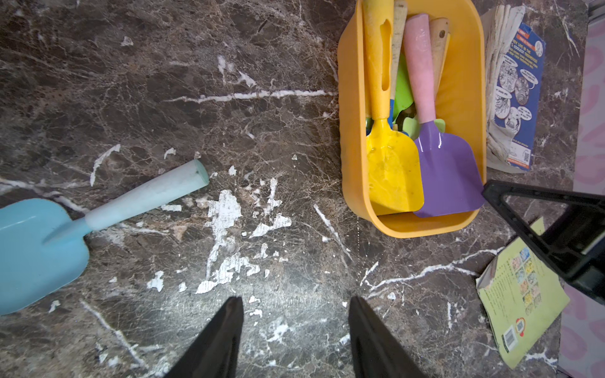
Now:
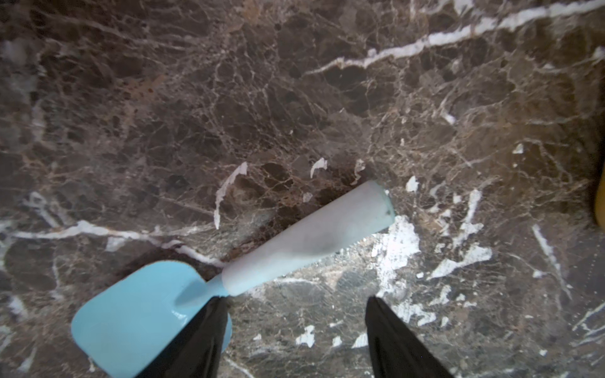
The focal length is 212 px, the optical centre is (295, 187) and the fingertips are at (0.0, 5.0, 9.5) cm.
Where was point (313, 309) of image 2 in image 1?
[163, 256]
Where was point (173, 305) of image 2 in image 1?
[39, 240]
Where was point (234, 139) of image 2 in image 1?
[113, 129]
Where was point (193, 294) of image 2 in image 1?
[58, 230]
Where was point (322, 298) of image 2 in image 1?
[170, 247]
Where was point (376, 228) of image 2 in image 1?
[191, 182]
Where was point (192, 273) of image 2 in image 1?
[62, 214]
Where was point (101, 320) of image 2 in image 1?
out of view
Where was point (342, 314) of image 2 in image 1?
[187, 262]
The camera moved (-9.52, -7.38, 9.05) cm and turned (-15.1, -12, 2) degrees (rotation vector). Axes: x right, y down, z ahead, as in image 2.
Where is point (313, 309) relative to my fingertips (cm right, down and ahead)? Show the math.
Match in image 1: (163, 256)
Lens distortion: small
With the camera's turn undone = (163, 256) rotated by (15.1, 12, -2) degrees = (224, 197)
Parallax in y = 197 - 309 = -112 px
Pixels from centre = 197 - 187 = 10 px
Depth = (focal length × move down - pixels from centre × move ahead) / parallax = (212 × (-7.38) - 10 × 9.05) / (-112) = (-1564.56 - 90.5) / (-112) = -1655.06 / (-112) = 14.8 cm
Right of the camera ≈ 1.3 cm
Down from the camera ≈ 8.0 cm
From the fingertips = (right, down, depth) - fingertips = (1.3, 8.0, 14.8) - (0.0, 5.0, 9.5) = (1.3, 3.0, 5.3) cm
Is that point where the fingertips would close? no
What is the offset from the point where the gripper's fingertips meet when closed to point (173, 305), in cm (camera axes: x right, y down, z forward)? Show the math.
Match in image 1: (39, 240)
Lens distortion: small
With the camera's turn undone = (39, 240) rotated by (15.1, 12, -2) degrees = (133, 185)
Parallax in y = 185 - 305 = -120 px
Pixels from centre = 185 - 187 = -2 px
Depth = (focal length × move down - pixels from centre × move ahead) / parallax = (212 × (-7.38) - (-2) × 9.05) / (-120) = (-1564.56 - (-18.1)) / (-120) = -1546.46 / (-120) = 12.9 cm
Right of the camera ≈ -7.5 cm
Down from the camera ≈ 6.7 cm
From the fingertips = (right, down, depth) - fingertips = (-7.5, 6.7, 12.9) - (0.0, 5.0, 9.5) = (-7.5, 1.7, 3.4) cm
Is that point where the fingertips would close? no
